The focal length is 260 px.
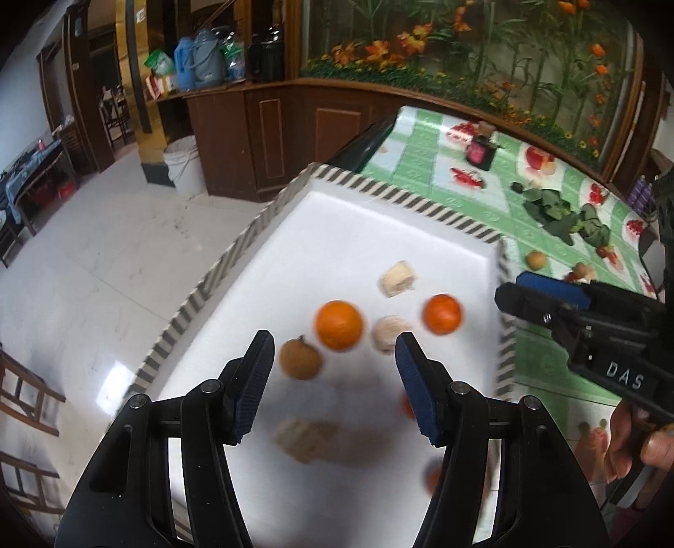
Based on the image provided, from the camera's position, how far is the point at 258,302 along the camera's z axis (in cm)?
19.6

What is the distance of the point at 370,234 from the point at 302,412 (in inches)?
6.99

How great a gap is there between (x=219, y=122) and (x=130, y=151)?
2.49m

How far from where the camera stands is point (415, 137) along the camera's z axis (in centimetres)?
48.4

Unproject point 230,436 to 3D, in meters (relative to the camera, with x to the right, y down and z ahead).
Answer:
(-0.031, 0.049, 0.064)

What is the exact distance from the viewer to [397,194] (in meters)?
0.26

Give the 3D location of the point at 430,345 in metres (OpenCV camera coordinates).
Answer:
(0.076, 0.054, 0.190)

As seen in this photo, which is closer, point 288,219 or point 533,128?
point 288,219

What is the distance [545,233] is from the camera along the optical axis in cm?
30.9

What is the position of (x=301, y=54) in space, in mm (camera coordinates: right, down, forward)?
(-161, -1110, 947)

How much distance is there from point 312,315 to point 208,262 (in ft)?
3.96

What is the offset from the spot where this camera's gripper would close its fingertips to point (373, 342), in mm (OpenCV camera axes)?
(29, 15, 57)

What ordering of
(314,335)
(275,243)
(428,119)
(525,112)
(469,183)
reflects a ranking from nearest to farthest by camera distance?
(314,335), (275,243), (469,183), (428,119), (525,112)

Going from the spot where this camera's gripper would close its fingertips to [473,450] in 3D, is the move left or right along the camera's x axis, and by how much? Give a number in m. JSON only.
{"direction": "right", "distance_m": 0.036}

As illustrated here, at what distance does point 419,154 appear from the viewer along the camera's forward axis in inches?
16.62

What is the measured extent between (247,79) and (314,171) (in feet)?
4.16

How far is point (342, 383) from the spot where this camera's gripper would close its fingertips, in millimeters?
53

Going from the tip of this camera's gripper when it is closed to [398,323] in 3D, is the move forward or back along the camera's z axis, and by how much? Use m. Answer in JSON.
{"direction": "forward", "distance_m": 0.048}

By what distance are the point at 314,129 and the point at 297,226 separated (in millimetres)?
1219

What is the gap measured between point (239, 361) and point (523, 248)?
35.3cm

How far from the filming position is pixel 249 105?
1052 millimetres

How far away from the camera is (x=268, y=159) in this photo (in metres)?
1.35

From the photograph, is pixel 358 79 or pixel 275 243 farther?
pixel 358 79

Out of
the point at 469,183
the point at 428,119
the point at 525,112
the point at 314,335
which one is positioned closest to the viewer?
the point at 314,335

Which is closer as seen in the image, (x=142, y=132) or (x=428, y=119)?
(x=428, y=119)

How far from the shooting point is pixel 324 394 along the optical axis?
0.16 m

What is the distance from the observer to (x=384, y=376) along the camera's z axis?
172 mm
